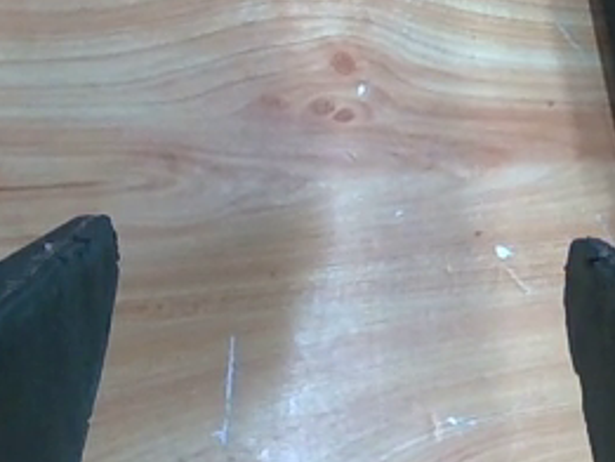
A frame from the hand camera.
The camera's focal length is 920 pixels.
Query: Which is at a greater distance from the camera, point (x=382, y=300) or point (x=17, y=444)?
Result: Of the pair point (x=382, y=300) and point (x=17, y=444), the one farther out is point (x=382, y=300).
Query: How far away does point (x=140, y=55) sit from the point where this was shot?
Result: Relative to the camera, point (x=140, y=55) sits at a depth of 18 centimetres.
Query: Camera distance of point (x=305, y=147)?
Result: The range from the camera to point (x=305, y=147) is 20 centimetres.
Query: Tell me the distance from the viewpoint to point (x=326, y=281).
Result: The z-distance from the camera to point (x=326, y=281) is 20 centimetres.
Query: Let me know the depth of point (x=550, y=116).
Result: The depth of point (x=550, y=116) is 22 centimetres.
